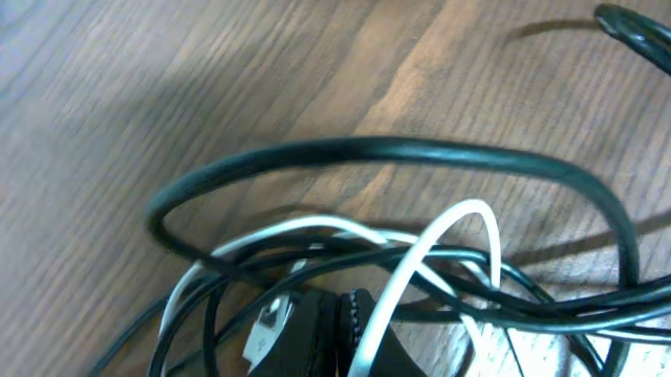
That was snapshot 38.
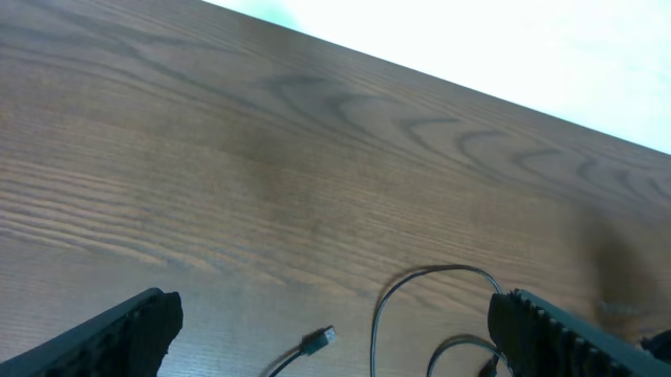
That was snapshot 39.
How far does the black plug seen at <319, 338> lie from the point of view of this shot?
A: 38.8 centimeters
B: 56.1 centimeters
A
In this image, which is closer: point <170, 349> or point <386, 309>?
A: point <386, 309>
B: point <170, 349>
B
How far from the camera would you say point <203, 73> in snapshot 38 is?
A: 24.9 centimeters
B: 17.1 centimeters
B
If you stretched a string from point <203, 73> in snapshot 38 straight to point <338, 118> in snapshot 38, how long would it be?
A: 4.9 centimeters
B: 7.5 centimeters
B
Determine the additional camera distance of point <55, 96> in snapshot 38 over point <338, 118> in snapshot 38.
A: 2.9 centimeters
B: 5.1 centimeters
A
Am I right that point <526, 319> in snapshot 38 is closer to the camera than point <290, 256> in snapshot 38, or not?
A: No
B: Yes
B
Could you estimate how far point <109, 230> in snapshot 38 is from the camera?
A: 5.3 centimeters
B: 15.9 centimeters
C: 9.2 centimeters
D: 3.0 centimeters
B
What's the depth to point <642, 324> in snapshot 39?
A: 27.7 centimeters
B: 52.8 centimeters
B
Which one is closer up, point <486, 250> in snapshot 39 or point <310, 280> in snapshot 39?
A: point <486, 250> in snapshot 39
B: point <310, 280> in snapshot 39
B
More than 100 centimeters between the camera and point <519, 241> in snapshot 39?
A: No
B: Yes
A
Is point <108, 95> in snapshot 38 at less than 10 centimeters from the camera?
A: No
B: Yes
A
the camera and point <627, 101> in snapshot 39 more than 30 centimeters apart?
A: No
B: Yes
B
